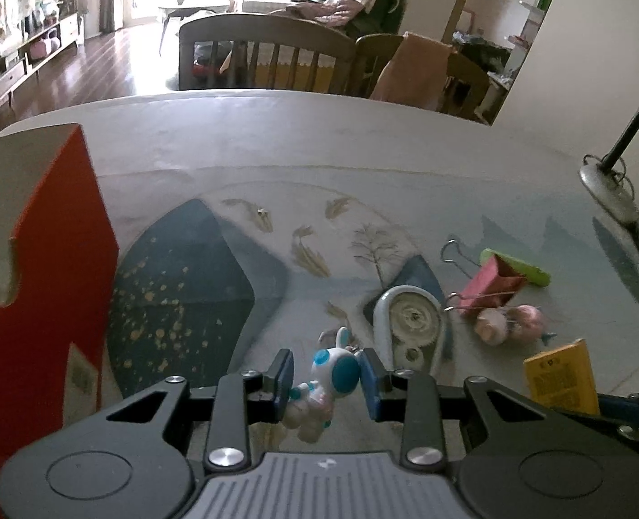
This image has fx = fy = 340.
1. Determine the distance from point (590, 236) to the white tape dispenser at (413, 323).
Roughly 38.8 cm.
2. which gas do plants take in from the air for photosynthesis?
carbon dioxide
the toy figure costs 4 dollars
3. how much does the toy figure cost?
the toy figure costs 4 dollars.
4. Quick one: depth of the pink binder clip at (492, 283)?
About 21.0 cm.
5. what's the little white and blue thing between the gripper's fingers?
a small toy animal figure
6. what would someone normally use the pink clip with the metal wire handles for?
it's normally used to hold sheets of paper together.
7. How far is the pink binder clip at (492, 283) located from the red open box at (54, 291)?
~25.5 cm
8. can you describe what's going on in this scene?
a black gripper is reaching over a table with a patterned cover, with a small white and blue toy figure between its fingers. a red box sits on the left, and a pink binder clip, a white dispenser and a few other small items are on the right. wooden chairs and a bright room are visible behind the table.
